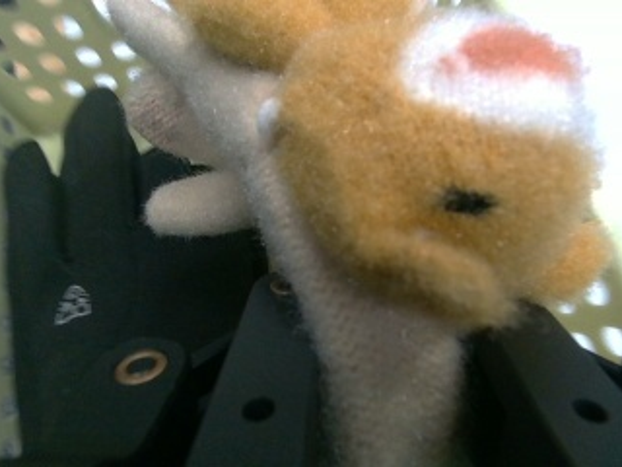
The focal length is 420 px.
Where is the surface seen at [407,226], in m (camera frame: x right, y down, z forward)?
(0.015, -0.001, 0.064)

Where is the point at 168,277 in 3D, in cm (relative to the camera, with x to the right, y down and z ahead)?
(-5.2, 1.6, 15.8)

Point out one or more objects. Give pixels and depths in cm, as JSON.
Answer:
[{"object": "plush toy", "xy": [395, 195], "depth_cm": 6.3}]

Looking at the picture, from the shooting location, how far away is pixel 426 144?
6.1 centimetres

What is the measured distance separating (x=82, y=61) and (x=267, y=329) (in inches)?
6.97

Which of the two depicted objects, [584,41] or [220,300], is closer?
[220,300]

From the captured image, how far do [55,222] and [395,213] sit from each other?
153mm

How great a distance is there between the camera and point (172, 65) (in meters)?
0.090

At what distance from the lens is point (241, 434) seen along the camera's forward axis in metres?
0.051

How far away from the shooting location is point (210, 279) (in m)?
0.158

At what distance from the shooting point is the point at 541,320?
71 mm

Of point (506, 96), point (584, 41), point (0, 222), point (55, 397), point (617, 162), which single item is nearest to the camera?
point (506, 96)

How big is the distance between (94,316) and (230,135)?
0.106 meters

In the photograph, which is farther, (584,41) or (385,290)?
(584,41)

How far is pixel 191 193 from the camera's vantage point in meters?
0.099

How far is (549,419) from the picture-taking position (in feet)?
0.168

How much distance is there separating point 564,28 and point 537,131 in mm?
240

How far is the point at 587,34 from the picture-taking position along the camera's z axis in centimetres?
23.7
